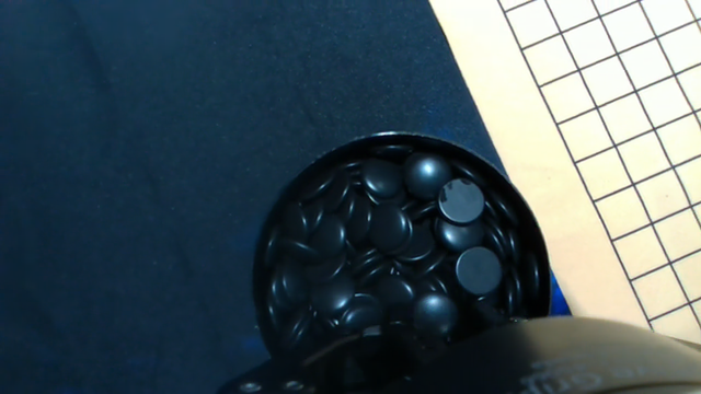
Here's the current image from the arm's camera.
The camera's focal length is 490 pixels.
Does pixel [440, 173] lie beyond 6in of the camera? Yep.
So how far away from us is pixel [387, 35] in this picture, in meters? 0.272
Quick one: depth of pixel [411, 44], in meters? 0.272
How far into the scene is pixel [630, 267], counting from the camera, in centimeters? 26.2
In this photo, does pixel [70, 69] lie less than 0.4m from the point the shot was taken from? Yep.
